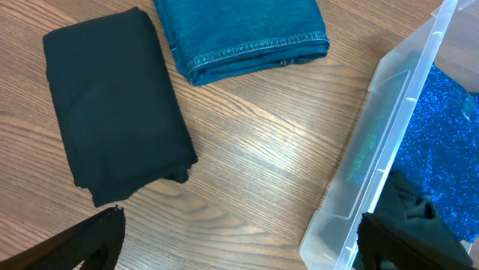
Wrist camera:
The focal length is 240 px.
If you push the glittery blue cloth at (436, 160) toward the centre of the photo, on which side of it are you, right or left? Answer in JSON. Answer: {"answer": "right"}
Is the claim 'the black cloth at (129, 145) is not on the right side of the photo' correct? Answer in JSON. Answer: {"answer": "yes"}
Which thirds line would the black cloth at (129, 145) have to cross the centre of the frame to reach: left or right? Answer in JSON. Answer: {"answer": "right"}
